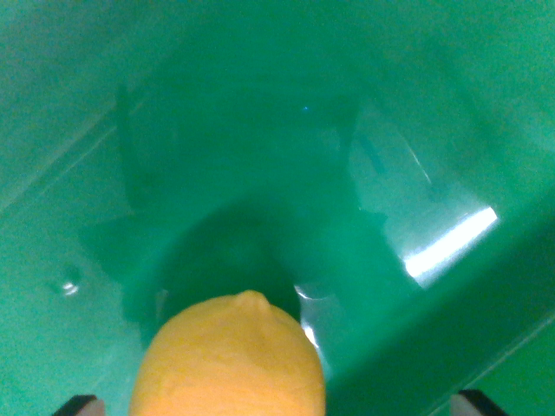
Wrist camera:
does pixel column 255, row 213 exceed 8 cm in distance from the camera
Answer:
yes
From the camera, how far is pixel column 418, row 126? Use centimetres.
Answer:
16.7 cm
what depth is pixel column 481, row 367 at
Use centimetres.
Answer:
18.5 cm
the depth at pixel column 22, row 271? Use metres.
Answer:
0.163 m
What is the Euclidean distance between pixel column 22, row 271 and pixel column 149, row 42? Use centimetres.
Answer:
7.9 cm
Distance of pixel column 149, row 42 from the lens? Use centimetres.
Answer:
15.3 cm
